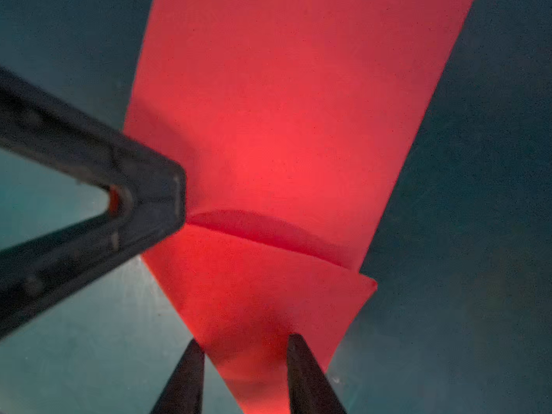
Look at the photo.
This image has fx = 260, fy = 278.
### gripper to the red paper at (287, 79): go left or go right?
Right.

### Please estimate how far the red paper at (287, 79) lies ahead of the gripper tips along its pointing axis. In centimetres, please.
3.9 cm.

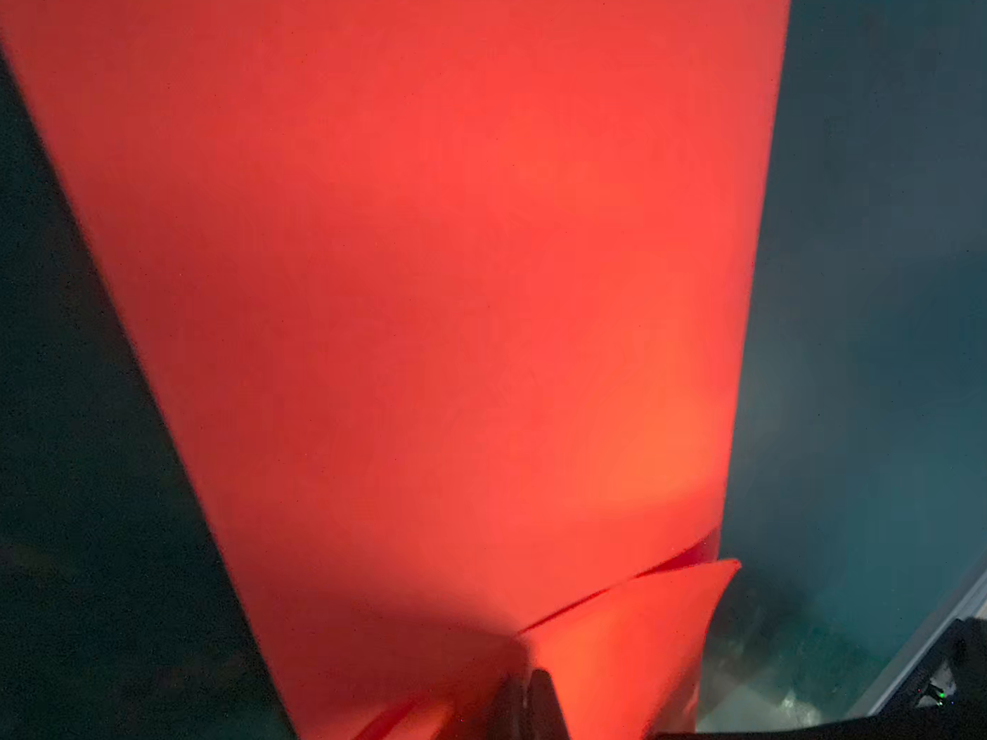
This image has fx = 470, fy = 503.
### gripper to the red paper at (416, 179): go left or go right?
Left.

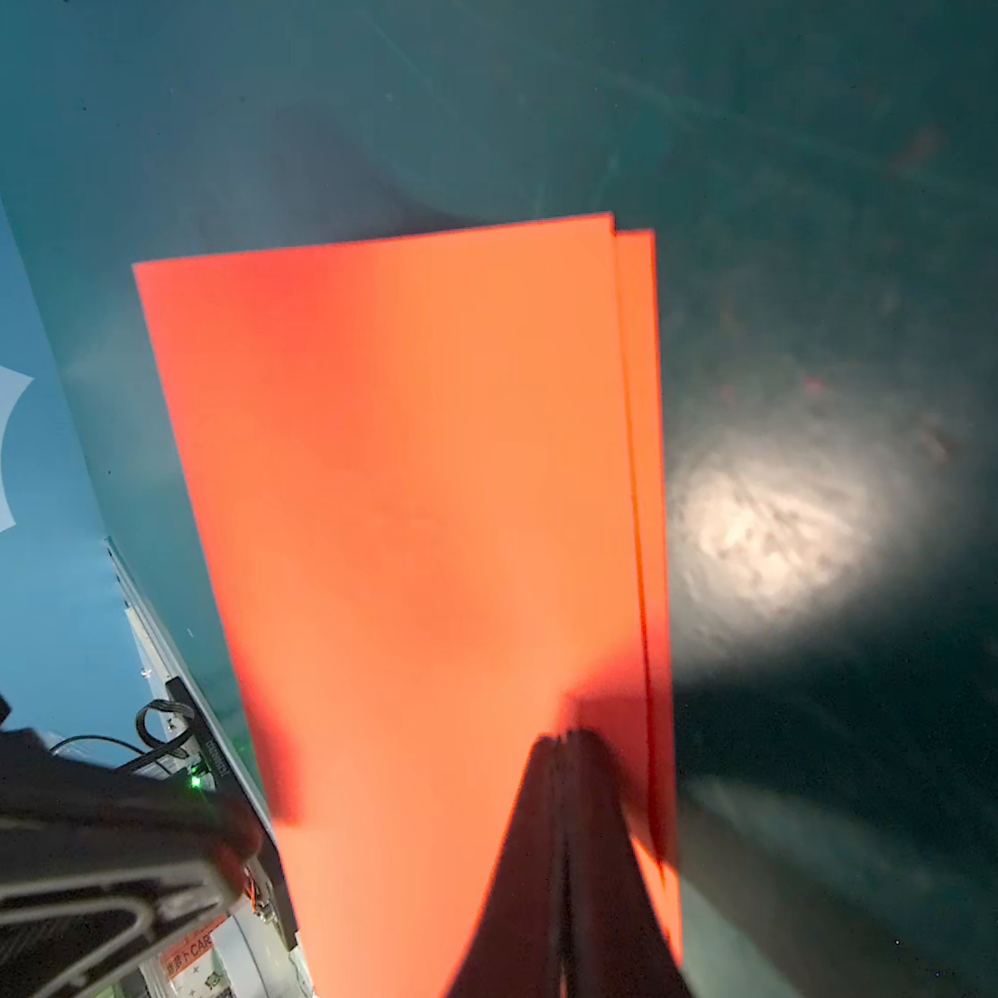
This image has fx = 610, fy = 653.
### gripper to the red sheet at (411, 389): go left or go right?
Left.

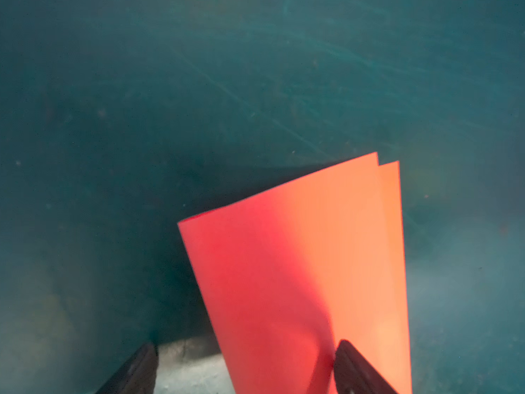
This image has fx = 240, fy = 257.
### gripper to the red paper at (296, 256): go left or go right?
Right.

